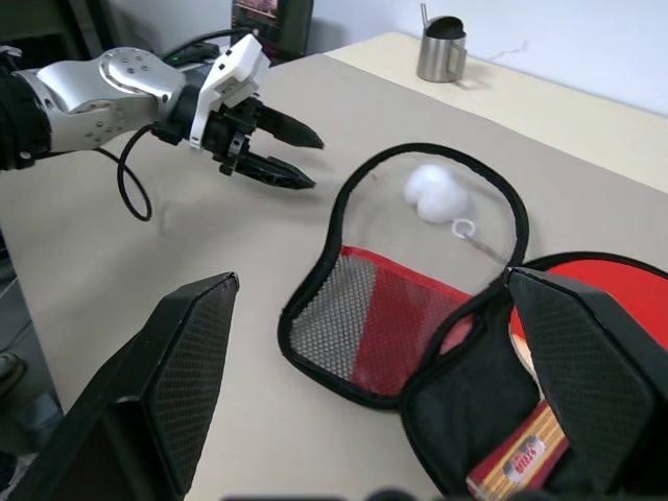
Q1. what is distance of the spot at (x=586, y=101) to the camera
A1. The spot at (x=586, y=101) has a depth from the camera of 61.4cm.

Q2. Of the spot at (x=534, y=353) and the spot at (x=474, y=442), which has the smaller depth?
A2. Weighing the spot at (x=534, y=353) against the spot at (x=474, y=442) for camera distance, the nearer is the spot at (x=534, y=353).

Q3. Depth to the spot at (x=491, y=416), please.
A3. The depth of the spot at (x=491, y=416) is 26.8cm.

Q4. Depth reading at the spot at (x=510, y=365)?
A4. The estimated depth of the spot at (x=510, y=365) from the camera is 29.4cm.

